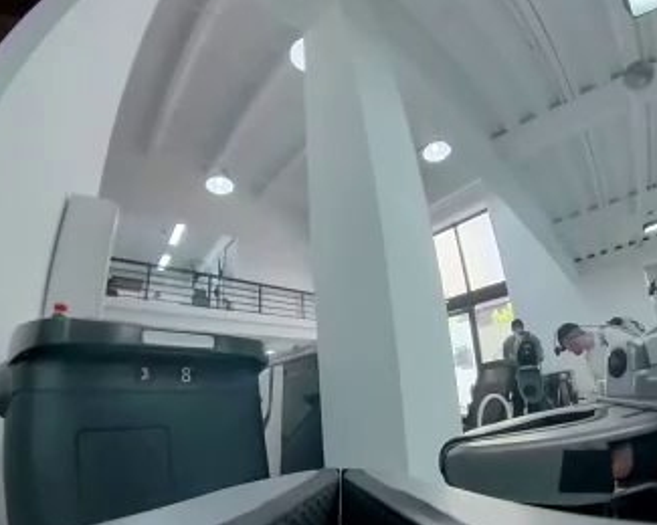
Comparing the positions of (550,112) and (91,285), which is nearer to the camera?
(91,285)

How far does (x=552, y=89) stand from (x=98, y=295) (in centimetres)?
295.9

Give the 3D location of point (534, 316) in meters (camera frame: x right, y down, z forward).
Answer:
(3.707, 0.855, 4.775)

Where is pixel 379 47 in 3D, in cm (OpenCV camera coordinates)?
(18.1, -81.5, 105.0)

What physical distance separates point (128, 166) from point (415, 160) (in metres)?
6.371

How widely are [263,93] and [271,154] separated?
1.316m

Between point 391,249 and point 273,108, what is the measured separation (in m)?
4.667

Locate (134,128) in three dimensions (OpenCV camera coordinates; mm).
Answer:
(-3259, -2383, 4640)

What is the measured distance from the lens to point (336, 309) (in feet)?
2.194

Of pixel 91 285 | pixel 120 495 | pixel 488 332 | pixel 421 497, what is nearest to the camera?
pixel 421 497

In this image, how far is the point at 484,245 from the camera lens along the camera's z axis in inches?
240.16

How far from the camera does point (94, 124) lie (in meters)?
1.486

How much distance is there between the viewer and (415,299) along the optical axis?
0.588 metres

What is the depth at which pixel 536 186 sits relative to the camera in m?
2.719

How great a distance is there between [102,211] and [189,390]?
4.550 ft

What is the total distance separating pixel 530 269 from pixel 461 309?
5.738 feet

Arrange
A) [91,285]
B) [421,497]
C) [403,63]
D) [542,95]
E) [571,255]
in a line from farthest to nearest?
[571,255]
[542,95]
[403,63]
[91,285]
[421,497]

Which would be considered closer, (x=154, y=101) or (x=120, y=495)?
(x=120, y=495)

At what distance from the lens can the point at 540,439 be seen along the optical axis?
0.326ft

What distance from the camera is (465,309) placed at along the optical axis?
6180mm

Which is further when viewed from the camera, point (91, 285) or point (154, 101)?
point (154, 101)

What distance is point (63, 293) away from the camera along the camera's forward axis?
3.726 feet

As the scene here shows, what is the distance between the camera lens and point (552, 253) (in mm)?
3660
